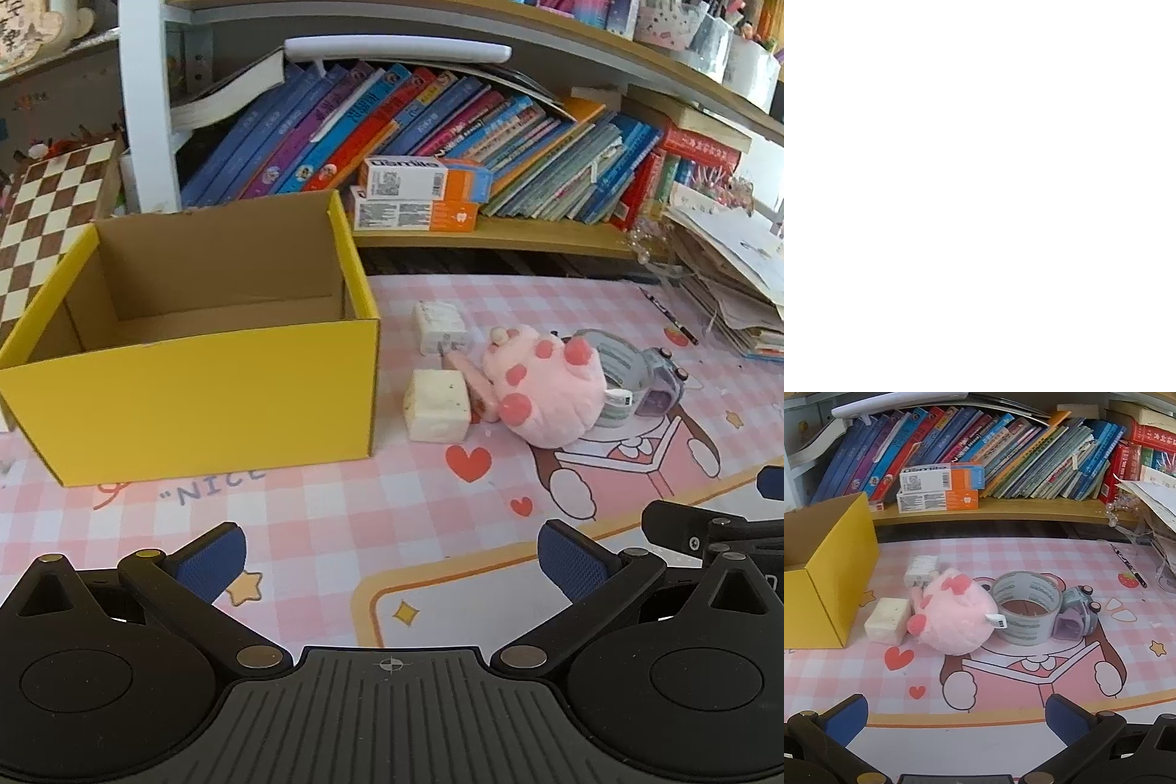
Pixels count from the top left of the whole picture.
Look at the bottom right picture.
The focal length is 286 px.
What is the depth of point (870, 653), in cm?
32.0
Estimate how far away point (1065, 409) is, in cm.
41.7
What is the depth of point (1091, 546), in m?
0.46
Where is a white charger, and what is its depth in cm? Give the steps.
Location: (921, 570)
Edges: (905, 572), (938, 569)
Size in pixels = sqrt((938 - 905)^2 + (572 - 569)^2) = 33 px
Actual size: about 4.6 cm
Distance from the camera = focal length * actual size / size in pixels = 286 * 4.6 / 33 = 39.9 cm
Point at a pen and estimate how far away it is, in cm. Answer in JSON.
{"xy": [1129, 566], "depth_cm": 41.1}
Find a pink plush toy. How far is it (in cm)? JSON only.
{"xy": [953, 615], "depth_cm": 26.8}
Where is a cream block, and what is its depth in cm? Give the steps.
Location: (888, 621)
Edges: (881, 643), (893, 597)
Size in pixels = sqrt((893 - 881)^2 + (643 - 597)^2) = 48 px
Actual size: about 5.7 cm
Distance from the camera = focal length * actual size / size in pixels = 286 * 5.7 / 48 = 34.0 cm
